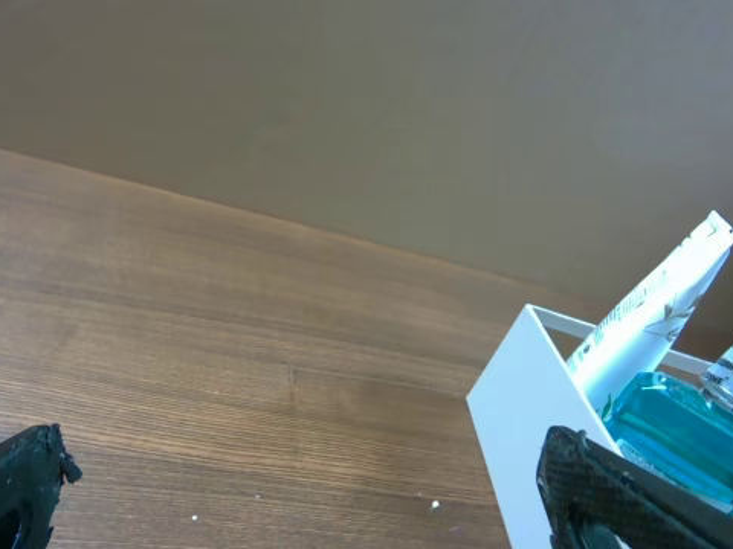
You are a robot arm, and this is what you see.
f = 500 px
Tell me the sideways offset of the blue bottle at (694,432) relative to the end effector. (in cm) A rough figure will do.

right by 21 cm

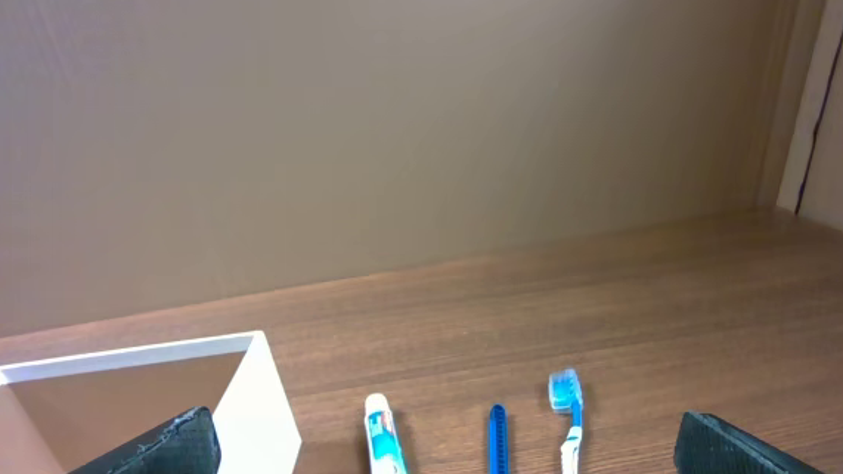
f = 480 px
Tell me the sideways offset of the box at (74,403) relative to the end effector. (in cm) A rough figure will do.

left by 27 cm

